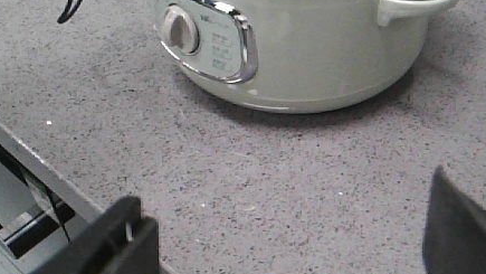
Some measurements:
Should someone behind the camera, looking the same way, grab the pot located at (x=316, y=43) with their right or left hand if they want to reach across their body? left
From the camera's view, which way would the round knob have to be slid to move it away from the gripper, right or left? left
